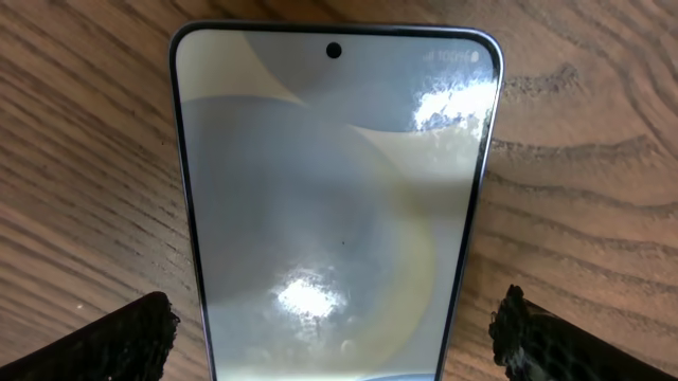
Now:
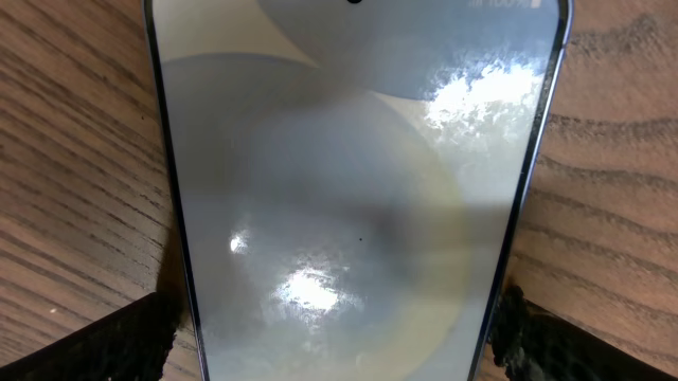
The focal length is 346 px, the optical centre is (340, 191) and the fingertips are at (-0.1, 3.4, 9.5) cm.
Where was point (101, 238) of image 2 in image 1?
[124, 243]
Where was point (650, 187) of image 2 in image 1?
[584, 200]
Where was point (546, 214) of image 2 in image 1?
[500, 222]
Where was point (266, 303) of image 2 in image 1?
[264, 298]
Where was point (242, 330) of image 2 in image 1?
[244, 322]
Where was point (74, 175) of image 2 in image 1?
[104, 190]
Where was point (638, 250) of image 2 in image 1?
[578, 252]
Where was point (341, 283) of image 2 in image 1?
[327, 280]
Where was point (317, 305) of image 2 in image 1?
[307, 299]
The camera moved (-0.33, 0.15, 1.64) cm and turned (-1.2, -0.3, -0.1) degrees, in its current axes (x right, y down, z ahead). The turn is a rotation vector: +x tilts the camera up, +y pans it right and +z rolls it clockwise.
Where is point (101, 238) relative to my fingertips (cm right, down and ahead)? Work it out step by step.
Same point in image 1: (124, 243)
Lens distortion: small
Corrected for the turn = (124, 243) rotated by (1.2, 0.3, 0.1) degrees = (127, 235)
Disparity in x = 127 - 101 = 26 px
Pixels from centre = 127 - 340 = -213 px
Depth = (focal length · move right - pixels from centre · move ahead) / disparity = (346 · (-0.33) - (-213) · 1.64) / 26 = (-114.18 - (-349.32)) / 26 = 235.14 / 26 = 9.0 cm
Right of the camera = (x - centre x) · depth / focal length = (101 - 340) · 9.0 / 346 = -6.2 cm
Down from the camera = (y - centre y) · depth / focal length = (238 - 191) · 9.0 / 346 = 1.2 cm
Offset = (right, down, depth) - fingertips = (-6.2, 1.2, 9.0) - (-0.1, 3.4, 9.5) = (-6.1, -2.2, -0.5) cm
Between the fingers? no
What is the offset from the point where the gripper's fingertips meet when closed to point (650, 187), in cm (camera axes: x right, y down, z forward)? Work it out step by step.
Same point in image 1: (584, 200)
Lens distortion: small
Corrected for the turn = (584, 200) rotated by (1.2, 0.3, 0.1) degrees = (587, 193)
Disparity in x = 587 - 650 = -63 px
Pixels from centre = 587 - 340 = 247 px
Depth = (focal length · move right - pixels from centre · move ahead) / disparity = (346 · (-0.33) - 247 · 1.64) / (-63) = (-114.18 - 405.08) / (-63) = -519.26 / (-63) = 8.2 cm
Right of the camera = (x - centre x) · depth / focal length = (650 - 340) · 8.2 / 346 = 7.3 cm
Down from the camera = (y - centre y) · depth / focal length = (187 - 191) · 8.2 / 346 = -0.1 cm
Offset = (right, down, depth) - fingertips = (7.3, -0.1, 8.2) - (-0.1, 3.4, 9.5) = (7.4, -3.5, -1.3) cm
Between the fingers? no
